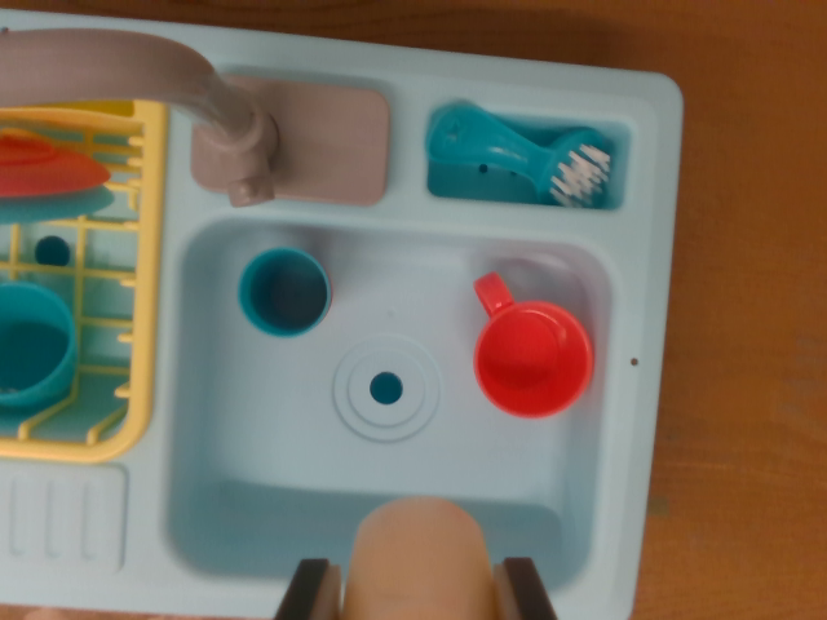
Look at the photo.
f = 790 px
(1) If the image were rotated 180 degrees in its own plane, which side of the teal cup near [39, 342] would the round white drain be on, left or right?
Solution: left
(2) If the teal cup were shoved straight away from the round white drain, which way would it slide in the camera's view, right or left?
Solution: left
